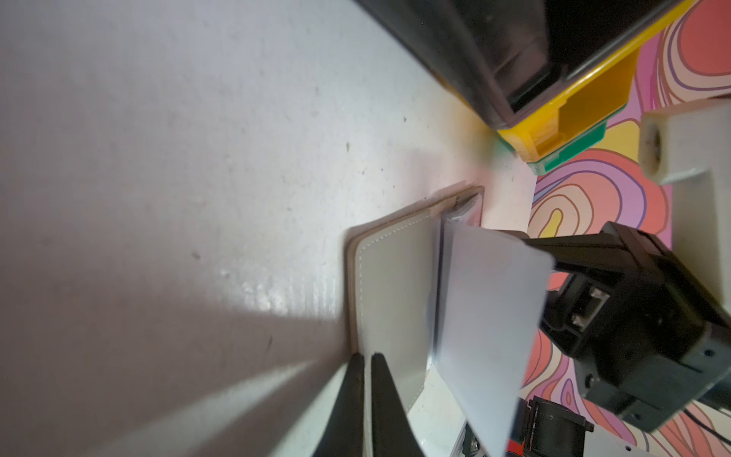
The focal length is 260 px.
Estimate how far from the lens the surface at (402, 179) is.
About 106 millimetres
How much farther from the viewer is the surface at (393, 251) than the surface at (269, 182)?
About 45 millimetres
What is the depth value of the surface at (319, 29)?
About 62 millimetres
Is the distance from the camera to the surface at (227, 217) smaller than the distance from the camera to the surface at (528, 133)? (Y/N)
Y
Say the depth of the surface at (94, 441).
About 44 millimetres
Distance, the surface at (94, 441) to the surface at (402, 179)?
About 103 millimetres
